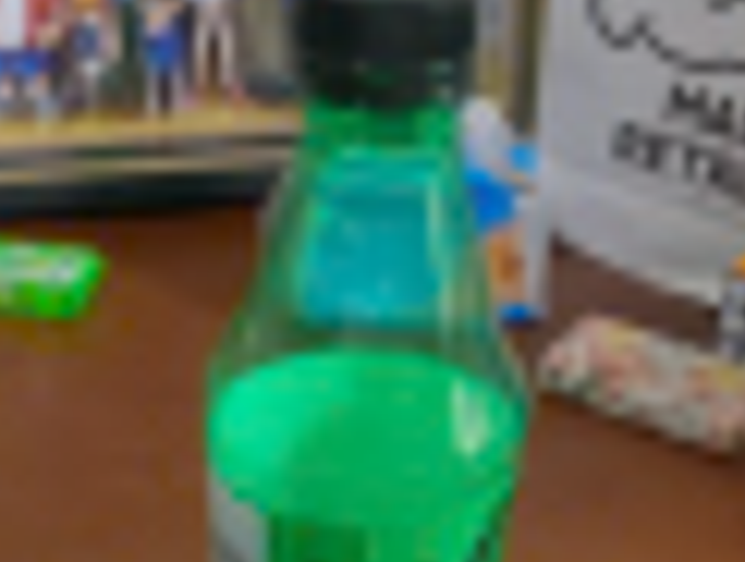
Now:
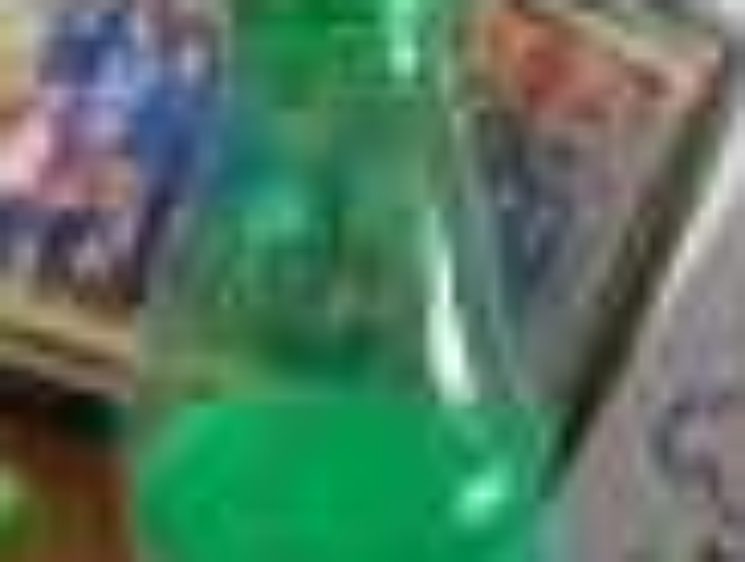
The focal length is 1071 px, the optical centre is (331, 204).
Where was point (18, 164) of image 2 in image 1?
[6, 22]
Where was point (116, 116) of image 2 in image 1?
out of view
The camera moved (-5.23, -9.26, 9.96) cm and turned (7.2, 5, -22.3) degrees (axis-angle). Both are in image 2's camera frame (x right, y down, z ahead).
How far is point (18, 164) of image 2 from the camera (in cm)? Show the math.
In image 1: (6, 22)
Lens distortion: too large to triangulate
Depth by eye ≈ 53.4 cm
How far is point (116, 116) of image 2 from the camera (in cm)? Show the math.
In image 1: out of view, so can't triangulate
Depth by eye ≈ 54.1 cm
